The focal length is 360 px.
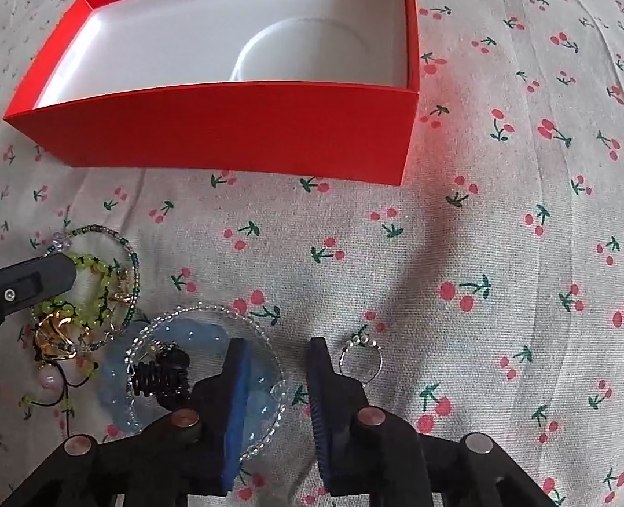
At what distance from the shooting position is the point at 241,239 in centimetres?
13.7

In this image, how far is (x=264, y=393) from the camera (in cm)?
12.1

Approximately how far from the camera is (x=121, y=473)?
57 millimetres

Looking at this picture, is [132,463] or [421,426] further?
[421,426]

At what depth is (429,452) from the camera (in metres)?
0.070

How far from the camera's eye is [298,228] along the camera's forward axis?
0.444ft

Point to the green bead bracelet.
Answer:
(92, 262)

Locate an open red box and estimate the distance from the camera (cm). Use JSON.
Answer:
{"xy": [233, 128], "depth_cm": 11.4}

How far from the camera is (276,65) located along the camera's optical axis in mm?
122

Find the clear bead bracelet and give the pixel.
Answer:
[204, 312]

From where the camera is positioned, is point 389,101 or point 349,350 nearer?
point 389,101

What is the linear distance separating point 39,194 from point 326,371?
18.6 cm

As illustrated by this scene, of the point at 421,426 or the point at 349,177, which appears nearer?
the point at 421,426

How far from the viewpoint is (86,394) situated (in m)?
0.128

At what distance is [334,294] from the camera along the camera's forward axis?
12.7cm

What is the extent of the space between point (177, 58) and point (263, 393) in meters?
0.140

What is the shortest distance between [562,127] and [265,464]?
18.9cm

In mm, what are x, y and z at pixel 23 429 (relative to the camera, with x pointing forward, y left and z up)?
(122, 147, -92)

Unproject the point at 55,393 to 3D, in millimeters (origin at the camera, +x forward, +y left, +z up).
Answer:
(129, 122, -67)

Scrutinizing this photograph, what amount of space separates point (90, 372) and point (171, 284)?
0.194 feet

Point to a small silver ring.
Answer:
(360, 360)
